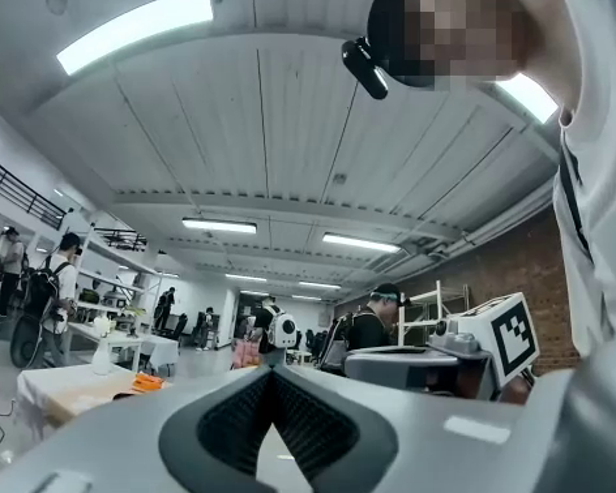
Is the surface at (185, 141) nearer than 4m to the camera or not? Write 1 for yes and 0 for no.
1
What depth would a depth sensor at the camera report for the surface at (444, 175) in m?
2.13m.
what is distance of the surface at (443, 181) to the camera
Use m.
2.24m.
When you look at this picture and think about how far things are from the camera, which would you say is nearer, the surface at (384, 164) or the surface at (356, 241)?
The surface at (384, 164).
Estimate how far from the lens the surface at (155, 174) is. Use m.
2.17m.
For this image, determine the depth of the surface at (295, 171). Use m.
2.29m.
